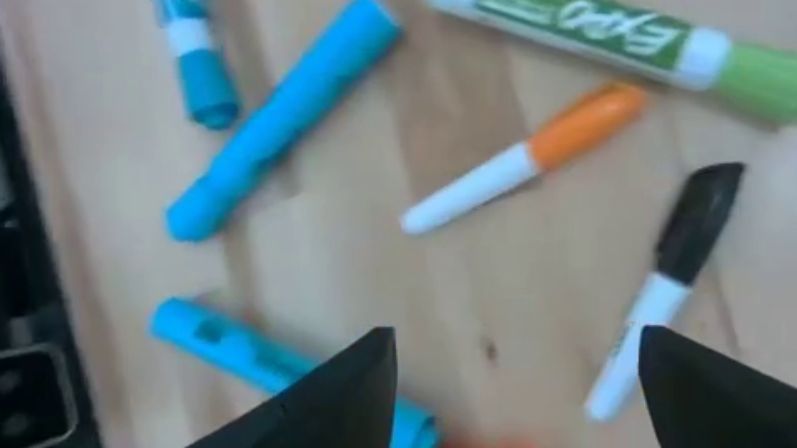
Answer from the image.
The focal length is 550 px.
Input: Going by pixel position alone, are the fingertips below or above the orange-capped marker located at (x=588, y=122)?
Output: Below
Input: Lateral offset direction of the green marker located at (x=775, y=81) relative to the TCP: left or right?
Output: Right
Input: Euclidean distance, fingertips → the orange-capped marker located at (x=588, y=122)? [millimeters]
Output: Approximately 87 millimeters
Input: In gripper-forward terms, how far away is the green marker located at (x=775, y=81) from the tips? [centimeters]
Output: Approximately 5.5 centimeters
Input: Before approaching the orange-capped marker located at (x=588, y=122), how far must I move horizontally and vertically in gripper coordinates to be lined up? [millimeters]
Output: 27 millimeters to the right and 34 millimeters up
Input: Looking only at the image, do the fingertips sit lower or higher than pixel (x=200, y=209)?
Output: Lower
